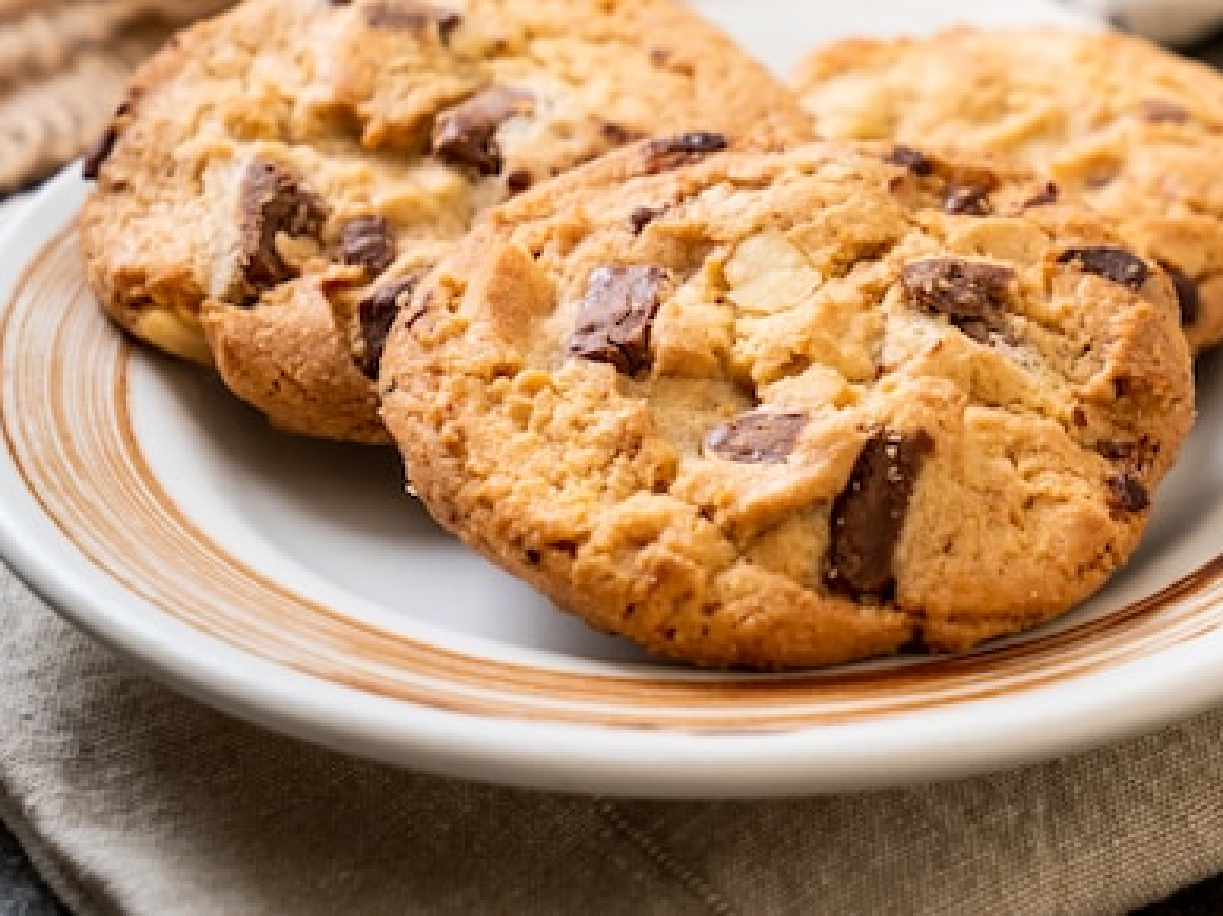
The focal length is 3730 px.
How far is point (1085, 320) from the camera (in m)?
0.397
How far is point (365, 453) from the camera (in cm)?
42.0
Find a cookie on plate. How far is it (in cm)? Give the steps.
Location: (794, 399)
Edges: (383, 386), (1186, 412)
Apparent size = √((1186 - 383)² + (412 - 386)²) = 803 px
Actual size ≈ 8.3 cm
Depth = focal length × actual size / apparent size = 3730 × 8.3 / 803 = 38.6 cm
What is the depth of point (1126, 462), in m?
0.390
